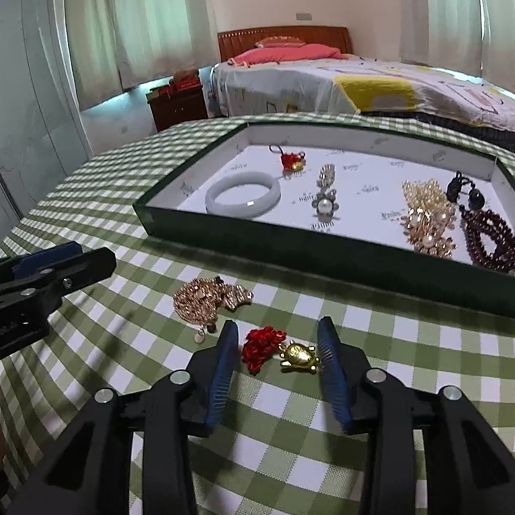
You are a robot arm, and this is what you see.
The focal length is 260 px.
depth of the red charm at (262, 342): 13 centimeters
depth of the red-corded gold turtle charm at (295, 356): 12 centimeters
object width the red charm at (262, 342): 2 centimeters
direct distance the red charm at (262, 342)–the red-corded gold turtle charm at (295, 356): 2 centimeters
